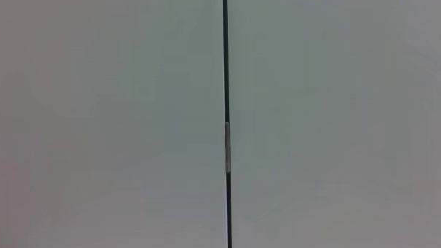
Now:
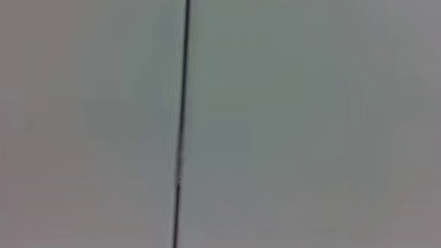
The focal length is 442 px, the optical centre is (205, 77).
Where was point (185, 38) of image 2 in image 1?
[223, 35]
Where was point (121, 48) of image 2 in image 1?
[162, 49]
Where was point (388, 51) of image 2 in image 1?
[423, 36]
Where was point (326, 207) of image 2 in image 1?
[370, 193]
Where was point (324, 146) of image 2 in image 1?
[365, 133]
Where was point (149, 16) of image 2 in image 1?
[187, 17]
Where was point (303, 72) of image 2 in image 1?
[339, 61]
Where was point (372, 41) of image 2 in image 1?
[407, 26]
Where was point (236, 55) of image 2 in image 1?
[272, 49]
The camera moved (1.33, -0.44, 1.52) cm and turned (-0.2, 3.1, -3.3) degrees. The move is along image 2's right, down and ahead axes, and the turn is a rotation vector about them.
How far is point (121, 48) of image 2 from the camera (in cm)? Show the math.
In image 1: (162, 49)
Lens distortion: small
Corrected for the turn = (162, 49) rotated by (0.2, -3.1, 3.3) degrees = (139, 44)
Parallax in x = 139 - 121 = 18 px
Pixels from centre = 139 - 205 = -66 px
Depth = (focal length * move right - pixels from centre * move ahead) / parallax = (442 * 1.33 - (-66) * 1.52) / 18 = (587.86 - (-100.32)) / 18 = 688.18 / 18 = 38.2 cm
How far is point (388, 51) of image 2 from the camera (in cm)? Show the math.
In image 1: (423, 36)
Lens distortion: small
Corrected for the turn = (423, 36) rotated by (0.2, -3.1, 3.3) degrees = (396, 47)
Parallax in x = 396 - 388 = 8 px, too small to triangulate
Estimated depth: about 38.0 cm
